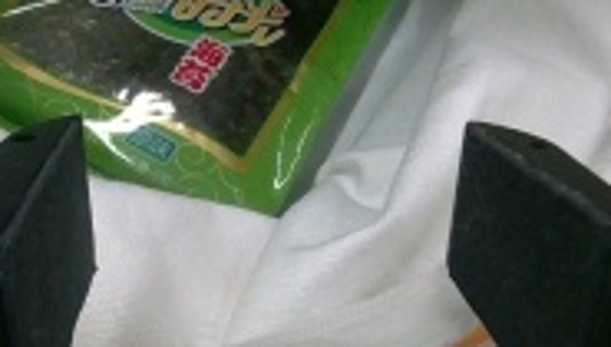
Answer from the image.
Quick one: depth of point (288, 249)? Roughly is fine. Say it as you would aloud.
Sixteen centimetres.
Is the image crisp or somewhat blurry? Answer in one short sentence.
The image is somewhat blurry.
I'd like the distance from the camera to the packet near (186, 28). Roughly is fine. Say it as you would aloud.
Twenty-one centimetres.
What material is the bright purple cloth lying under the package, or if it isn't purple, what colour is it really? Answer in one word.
White
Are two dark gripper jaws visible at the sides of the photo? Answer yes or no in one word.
Yes
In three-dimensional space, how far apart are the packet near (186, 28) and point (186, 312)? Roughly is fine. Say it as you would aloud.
Ten centimetres.
